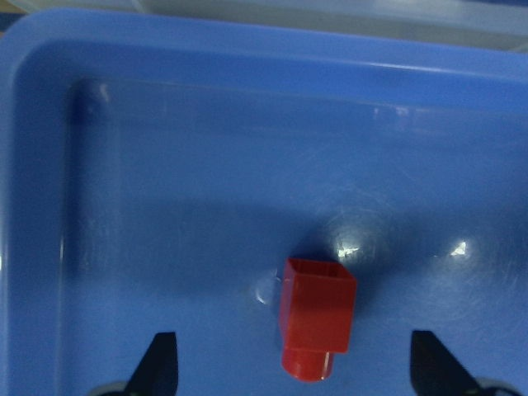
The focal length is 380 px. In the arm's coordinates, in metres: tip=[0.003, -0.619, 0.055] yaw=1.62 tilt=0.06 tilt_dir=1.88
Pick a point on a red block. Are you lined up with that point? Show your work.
Red block: at (318, 297)
Where the gripper would land: (287, 311)
Offset right in the image ~ 0.014 m
Offset up in the image ~ 0.007 m
Image right, in the arm's axes = (cos(yaw), sin(yaw)) = (cos(1.62), sin(1.62)) = (-0.049, 0.999)
Image up, in the arm's axes = (-sin(yaw), cos(yaw)) = (-0.999, -0.049)
Move = offset right * image right + offset up * image up = 0.014 * (-0.049, 0.999) + 0.007 * (-0.999, -0.049) = (-0.008, 0.014) m
Goal = tip + move = (0.003, -0.619) + (-0.008, 0.014) = (-0.005, -0.605) m
Distance to move = sqrt((-0.008)**2 + 0.014**2) = 0.016 m
Lined up (within 0.02 m)? 0.016 < 0.02, so yes
